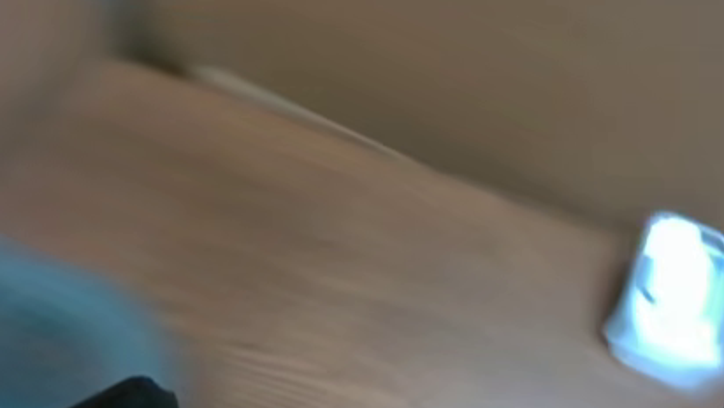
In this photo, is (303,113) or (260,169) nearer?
(260,169)

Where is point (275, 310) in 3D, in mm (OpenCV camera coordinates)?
(-80, 100, 553)

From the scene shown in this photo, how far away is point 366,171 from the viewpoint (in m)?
0.643

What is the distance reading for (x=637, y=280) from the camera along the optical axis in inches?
19.89

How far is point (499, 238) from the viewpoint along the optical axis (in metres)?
0.605

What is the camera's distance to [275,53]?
64.0 cm

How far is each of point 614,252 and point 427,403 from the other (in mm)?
270

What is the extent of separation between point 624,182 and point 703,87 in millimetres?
148

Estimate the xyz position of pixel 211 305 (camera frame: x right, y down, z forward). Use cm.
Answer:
(-13.7, 9.4, 55.3)

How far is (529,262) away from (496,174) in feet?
0.375

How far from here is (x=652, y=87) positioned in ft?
1.538

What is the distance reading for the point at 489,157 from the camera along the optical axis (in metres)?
0.630

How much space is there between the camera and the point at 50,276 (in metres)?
0.561

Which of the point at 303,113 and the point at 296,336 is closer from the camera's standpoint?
the point at 296,336

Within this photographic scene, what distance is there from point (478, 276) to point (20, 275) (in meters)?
0.427

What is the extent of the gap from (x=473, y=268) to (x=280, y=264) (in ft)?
0.640

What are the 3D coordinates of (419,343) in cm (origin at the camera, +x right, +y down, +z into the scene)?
(5.5, 13.3, 53.9)

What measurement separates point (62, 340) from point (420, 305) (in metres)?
0.316

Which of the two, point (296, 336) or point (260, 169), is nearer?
point (296, 336)

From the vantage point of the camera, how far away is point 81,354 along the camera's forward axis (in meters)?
0.522

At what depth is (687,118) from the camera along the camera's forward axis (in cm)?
47.8

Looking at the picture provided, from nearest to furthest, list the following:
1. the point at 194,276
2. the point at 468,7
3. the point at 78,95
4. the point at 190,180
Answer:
the point at 468,7, the point at 194,276, the point at 190,180, the point at 78,95

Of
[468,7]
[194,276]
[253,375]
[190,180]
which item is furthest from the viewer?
[190,180]
